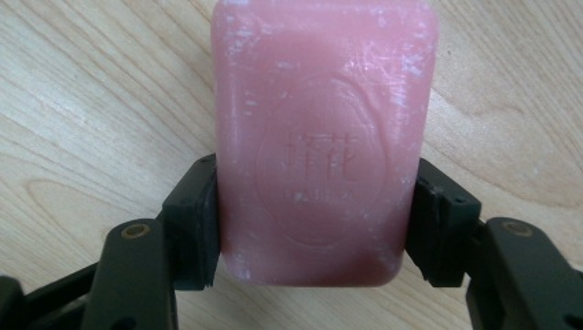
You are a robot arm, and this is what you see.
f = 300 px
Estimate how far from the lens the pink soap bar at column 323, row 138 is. About 6.7 cm.
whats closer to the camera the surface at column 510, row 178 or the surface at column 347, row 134 The surface at column 347, row 134.
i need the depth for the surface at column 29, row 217 About 10.6 cm.
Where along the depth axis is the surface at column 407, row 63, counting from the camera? About 6.3 cm.
